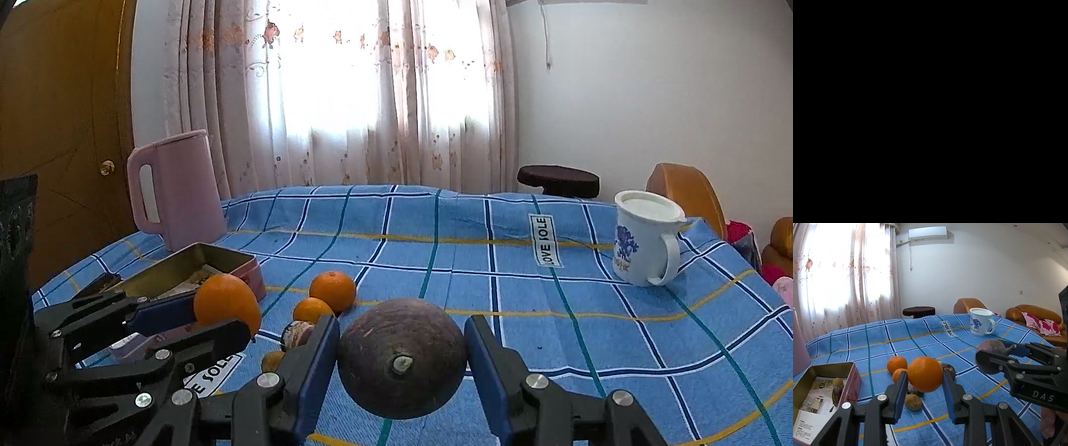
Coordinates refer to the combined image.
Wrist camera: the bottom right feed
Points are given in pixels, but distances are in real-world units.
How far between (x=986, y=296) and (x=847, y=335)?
265.0 centimetres

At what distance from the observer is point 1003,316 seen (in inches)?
96.68

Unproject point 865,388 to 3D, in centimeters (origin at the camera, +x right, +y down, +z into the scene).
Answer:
(-13.2, 10.8, 20.3)

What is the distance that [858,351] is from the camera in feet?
1.144

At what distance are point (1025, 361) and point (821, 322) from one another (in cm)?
138.4

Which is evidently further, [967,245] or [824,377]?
[967,245]

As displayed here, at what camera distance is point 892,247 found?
1.937m

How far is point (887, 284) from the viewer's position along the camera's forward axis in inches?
78.24

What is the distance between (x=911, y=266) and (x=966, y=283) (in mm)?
1220

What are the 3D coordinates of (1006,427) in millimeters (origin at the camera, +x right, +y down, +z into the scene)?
(44, 51, 42)

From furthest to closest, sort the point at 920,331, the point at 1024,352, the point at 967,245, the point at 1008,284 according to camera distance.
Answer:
the point at 1008,284, the point at 967,245, the point at 920,331, the point at 1024,352

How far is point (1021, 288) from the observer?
2158 millimetres

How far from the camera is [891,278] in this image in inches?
82.93

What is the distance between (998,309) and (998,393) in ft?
8.958

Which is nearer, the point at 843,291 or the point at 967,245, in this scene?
the point at 843,291

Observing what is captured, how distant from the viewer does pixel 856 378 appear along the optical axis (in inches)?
7.84

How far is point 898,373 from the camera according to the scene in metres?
0.213

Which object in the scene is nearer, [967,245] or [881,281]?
[881,281]

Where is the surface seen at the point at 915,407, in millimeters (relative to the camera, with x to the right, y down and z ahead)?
(-22, 110, 159)

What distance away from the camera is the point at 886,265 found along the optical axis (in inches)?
74.12

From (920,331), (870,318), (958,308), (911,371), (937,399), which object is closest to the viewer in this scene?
(911,371)

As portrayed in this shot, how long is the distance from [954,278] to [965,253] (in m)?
0.639

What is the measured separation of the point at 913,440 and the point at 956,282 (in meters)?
2.617
